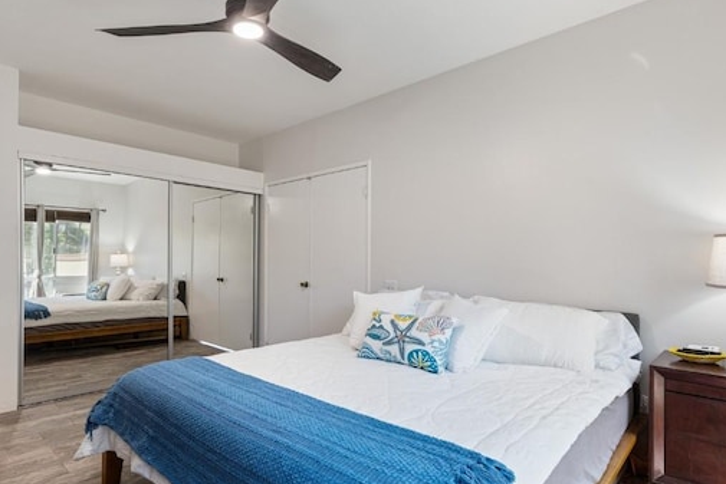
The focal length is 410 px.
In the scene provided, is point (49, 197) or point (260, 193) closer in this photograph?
point (49, 197)

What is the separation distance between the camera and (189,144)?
4811mm

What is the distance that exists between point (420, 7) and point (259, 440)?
2.41 meters

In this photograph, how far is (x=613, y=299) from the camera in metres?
2.49

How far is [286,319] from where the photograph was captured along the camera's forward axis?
4.46m

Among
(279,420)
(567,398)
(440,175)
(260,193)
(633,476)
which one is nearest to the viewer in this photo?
(279,420)

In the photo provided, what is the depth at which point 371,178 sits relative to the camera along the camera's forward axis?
12.3 ft

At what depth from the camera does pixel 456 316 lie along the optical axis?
95.3 inches

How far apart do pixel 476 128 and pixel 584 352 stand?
5.67 ft

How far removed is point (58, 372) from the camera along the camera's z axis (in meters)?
3.43

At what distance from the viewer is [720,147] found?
2234mm

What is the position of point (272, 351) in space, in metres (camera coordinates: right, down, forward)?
(-0.55, 0.67, 2.46)

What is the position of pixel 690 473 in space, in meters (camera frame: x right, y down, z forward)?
(1.44, 1.02, 1.84)

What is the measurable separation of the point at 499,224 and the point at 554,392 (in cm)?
142

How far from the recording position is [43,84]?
342 centimetres

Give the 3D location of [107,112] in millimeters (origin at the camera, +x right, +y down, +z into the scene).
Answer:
(-2581, -1293, 4123)

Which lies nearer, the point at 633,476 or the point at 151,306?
the point at 633,476

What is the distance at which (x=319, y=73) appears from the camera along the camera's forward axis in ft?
8.02

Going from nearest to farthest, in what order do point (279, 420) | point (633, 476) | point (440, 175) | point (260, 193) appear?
point (279, 420) → point (633, 476) → point (440, 175) → point (260, 193)

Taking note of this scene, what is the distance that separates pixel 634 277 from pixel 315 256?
2.69 meters

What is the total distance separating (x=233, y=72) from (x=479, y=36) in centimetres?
182

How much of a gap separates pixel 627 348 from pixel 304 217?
303 centimetres

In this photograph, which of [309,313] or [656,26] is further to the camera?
[309,313]
